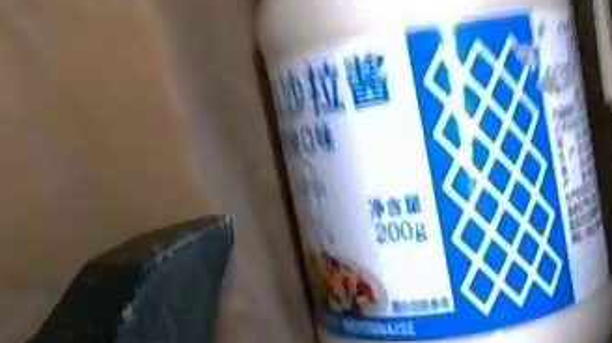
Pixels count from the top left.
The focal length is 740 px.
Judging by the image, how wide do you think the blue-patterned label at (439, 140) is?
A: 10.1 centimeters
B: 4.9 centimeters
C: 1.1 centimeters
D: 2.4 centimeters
B
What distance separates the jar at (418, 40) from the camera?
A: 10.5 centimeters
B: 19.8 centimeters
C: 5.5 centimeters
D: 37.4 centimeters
A
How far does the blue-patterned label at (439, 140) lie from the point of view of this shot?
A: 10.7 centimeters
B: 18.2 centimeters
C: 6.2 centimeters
A
